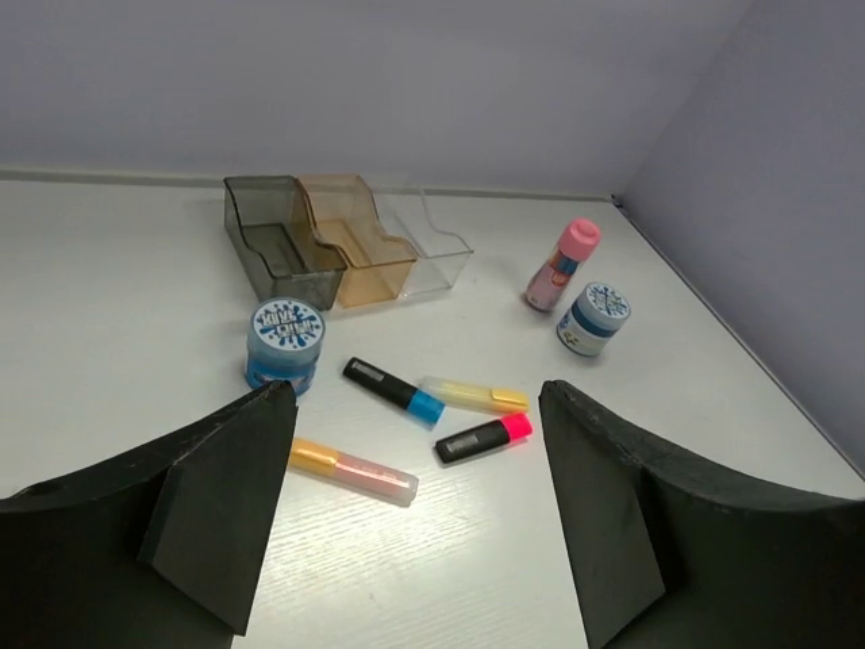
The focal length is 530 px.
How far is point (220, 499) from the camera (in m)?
0.099
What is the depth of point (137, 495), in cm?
7.3
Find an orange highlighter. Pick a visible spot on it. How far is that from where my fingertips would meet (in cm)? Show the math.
Where the fingertips would meet: at (415, 390), depth ≈ 14.9 cm
Orange highlighter: at (352, 468), depth ≈ 44.2 cm
Forward = object depth - fingertip depth = 44.2 - 14.9 = 29.3 cm
Right of the fingertips ≈ -6.5 cm
Down from the fingertips ≈ 9.8 cm
Distance = √(forward² + right² + down²) = √(29.3² + (-6.5)² + 9.8²) = 31.6 cm
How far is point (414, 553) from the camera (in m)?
0.425
